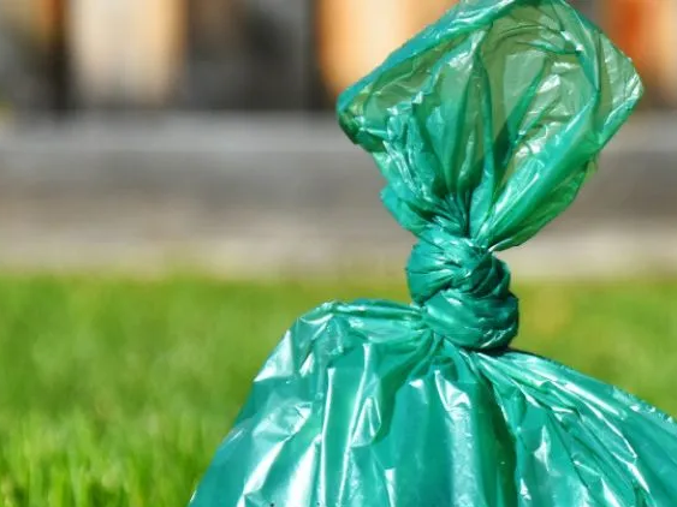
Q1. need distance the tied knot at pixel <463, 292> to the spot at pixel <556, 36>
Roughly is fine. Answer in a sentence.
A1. It's about 6 centimetres.

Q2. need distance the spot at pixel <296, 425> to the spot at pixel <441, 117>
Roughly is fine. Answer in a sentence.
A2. It's about 7 centimetres.

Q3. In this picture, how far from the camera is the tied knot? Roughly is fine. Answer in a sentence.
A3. That's 43 centimetres.

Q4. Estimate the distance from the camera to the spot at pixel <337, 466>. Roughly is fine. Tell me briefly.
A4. Maybe 41 centimetres.

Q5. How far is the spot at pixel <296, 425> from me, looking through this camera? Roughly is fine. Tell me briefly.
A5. Somewhere near 42 centimetres.

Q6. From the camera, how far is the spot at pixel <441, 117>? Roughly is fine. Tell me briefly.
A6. Looks like 43 centimetres.

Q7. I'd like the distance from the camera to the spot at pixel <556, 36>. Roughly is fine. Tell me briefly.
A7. Depth: 43 centimetres.

